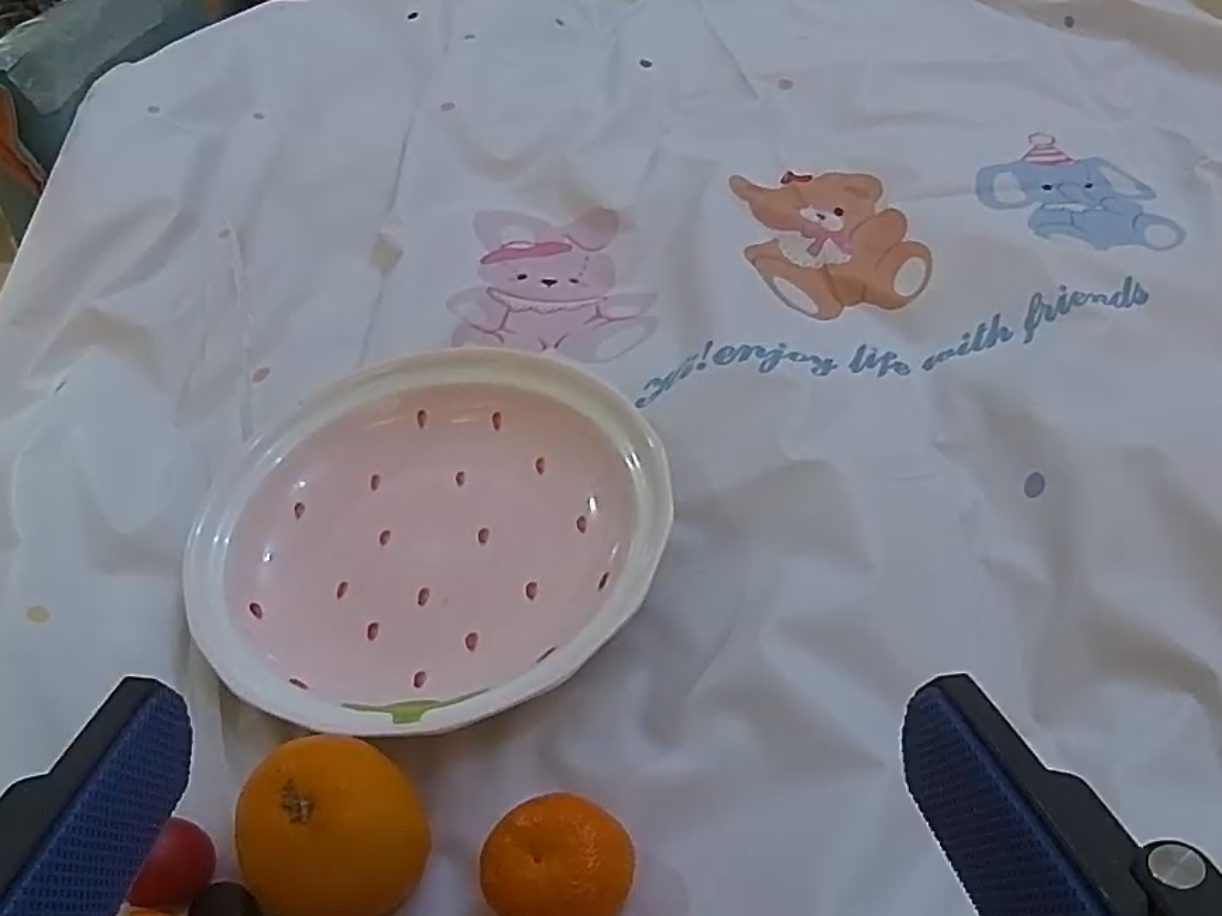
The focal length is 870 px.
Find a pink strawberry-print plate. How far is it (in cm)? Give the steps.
Position in the image: (436, 541)
Edge pixels: (199, 645), (657, 437)
Apparent size = √((657 - 199)² + (645 - 437)²) = 503 px
Real size ≈ 19.8 cm
Depth = focal length · real size / apparent size = 870 · 19.8 / 503 = 34.2 cm
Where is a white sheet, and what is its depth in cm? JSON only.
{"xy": [1204, 572], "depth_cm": 24.5}
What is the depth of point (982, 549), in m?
0.296
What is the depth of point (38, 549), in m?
0.357
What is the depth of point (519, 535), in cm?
35.8
